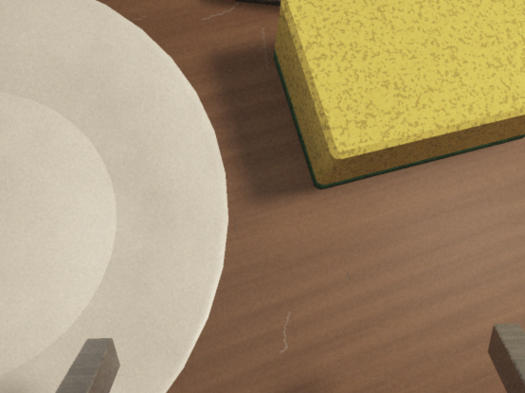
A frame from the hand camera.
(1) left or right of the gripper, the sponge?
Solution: Right.
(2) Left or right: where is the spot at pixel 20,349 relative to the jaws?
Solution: Left.
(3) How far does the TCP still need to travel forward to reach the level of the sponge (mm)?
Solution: 79 millimetres.
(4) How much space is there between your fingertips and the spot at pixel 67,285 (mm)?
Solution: 93 millimetres.
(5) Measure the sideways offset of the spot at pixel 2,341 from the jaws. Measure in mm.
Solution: Left by 100 millimetres.
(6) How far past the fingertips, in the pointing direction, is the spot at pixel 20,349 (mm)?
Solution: 28 millimetres.
